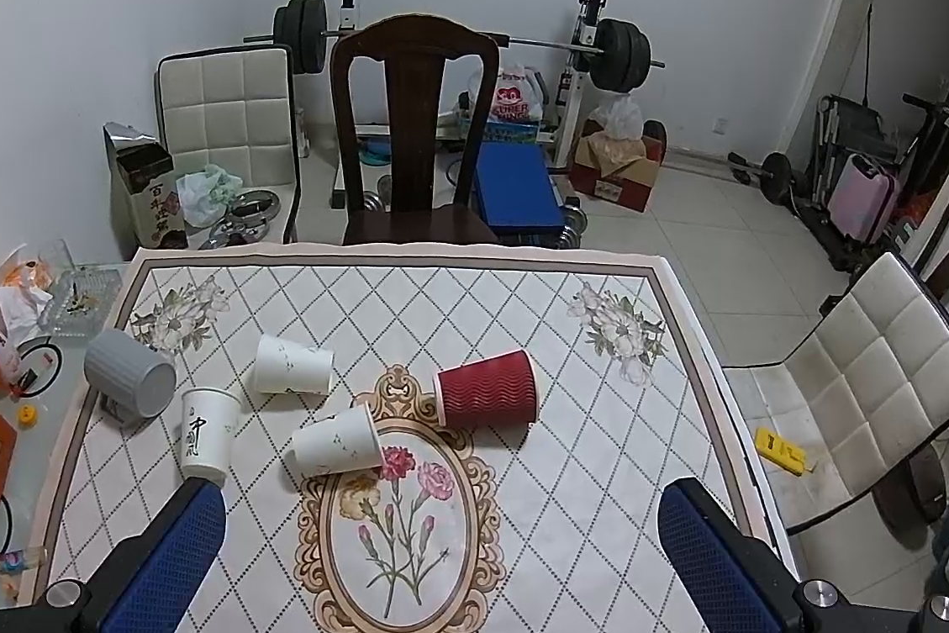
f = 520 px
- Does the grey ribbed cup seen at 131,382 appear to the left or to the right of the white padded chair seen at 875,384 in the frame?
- left
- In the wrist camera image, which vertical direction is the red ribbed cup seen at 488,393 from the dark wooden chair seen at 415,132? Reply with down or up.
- down
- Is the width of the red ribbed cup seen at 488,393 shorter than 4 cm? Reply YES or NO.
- NO
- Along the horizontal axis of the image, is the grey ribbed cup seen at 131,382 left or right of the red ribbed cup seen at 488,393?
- left
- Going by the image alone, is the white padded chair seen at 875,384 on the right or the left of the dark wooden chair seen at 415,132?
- right
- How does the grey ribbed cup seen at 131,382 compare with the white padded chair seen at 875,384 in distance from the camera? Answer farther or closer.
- closer
